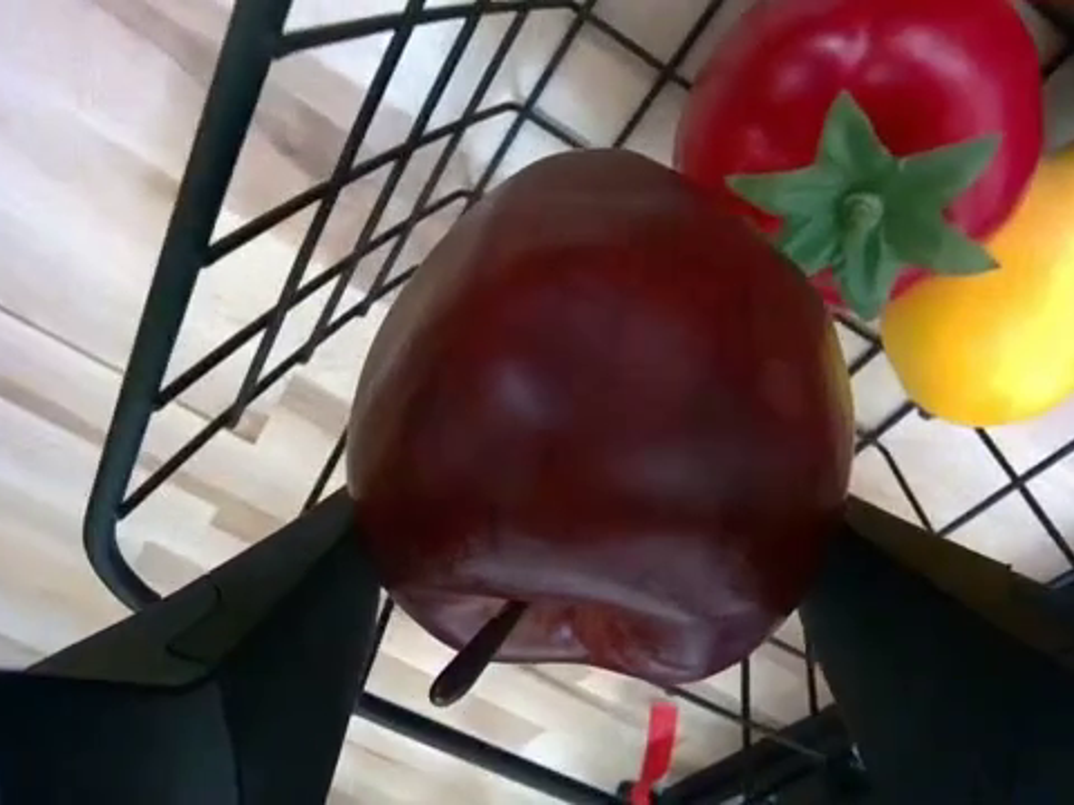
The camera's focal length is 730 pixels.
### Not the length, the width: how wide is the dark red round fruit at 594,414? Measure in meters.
0.061 meters

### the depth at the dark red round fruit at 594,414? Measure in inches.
3.0 inches

